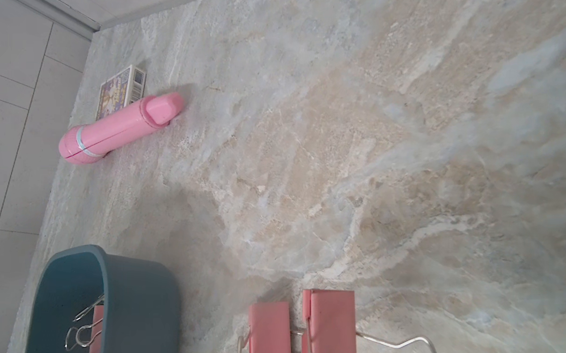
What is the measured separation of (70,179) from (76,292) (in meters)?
0.256

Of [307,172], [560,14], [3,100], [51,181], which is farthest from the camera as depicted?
[51,181]

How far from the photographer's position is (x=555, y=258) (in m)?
0.117

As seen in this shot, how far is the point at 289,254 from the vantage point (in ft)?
0.685

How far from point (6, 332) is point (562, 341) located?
0.859 meters

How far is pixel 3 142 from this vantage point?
2.011ft

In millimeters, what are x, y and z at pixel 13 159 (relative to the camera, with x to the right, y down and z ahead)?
(-484, -24, 622)

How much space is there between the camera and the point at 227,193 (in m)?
0.266

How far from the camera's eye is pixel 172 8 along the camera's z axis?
414 mm

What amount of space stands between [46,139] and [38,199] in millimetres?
110

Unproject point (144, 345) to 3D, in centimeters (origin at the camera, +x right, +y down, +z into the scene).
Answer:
(-10.1, 11.7, 23.1)

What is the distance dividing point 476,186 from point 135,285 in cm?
23.7

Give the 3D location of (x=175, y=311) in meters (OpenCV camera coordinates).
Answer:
(-0.089, 0.106, 0.262)

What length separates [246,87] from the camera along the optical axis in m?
0.281

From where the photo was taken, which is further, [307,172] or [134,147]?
[134,147]

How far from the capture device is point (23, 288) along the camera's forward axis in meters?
0.643

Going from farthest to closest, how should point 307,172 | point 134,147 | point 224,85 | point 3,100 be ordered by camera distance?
point 3,100, point 134,147, point 224,85, point 307,172

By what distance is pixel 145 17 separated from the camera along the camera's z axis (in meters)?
0.464

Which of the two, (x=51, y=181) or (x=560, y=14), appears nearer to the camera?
(x=560, y=14)

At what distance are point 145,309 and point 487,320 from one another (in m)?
0.226

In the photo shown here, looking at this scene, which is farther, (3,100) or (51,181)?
(51,181)

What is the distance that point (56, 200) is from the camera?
21.85 inches

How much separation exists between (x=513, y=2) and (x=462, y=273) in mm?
127
